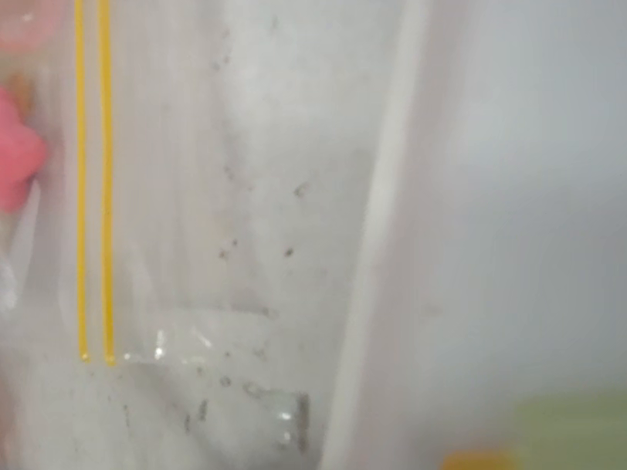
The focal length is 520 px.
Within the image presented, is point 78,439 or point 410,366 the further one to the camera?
point 78,439

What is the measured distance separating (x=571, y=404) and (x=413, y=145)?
0.034 metres

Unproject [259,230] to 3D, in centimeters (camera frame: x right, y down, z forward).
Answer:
(-0.9, -0.1, 8.5)

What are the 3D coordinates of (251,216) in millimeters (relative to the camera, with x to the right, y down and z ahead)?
(-10, -3, 86)

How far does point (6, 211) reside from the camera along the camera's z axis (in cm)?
9.7

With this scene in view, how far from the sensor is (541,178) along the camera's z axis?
72 millimetres

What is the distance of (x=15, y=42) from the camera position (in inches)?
3.62

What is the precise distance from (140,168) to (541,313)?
6.1 cm

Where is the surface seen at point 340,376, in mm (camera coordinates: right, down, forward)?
(3, 20, 82)

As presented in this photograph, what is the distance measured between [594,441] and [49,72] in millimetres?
97

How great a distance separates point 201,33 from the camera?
88mm

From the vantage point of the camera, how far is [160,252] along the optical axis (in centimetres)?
9.0

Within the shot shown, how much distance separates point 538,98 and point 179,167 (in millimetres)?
49

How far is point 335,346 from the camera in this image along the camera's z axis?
0.269 feet

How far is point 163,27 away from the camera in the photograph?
0.089 meters

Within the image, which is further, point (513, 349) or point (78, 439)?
point (78, 439)

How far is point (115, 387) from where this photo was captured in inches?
3.74

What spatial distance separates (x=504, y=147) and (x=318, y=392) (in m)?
0.039

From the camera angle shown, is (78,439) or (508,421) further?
(78,439)

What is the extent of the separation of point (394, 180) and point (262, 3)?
3.2cm

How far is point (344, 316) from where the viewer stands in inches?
3.21
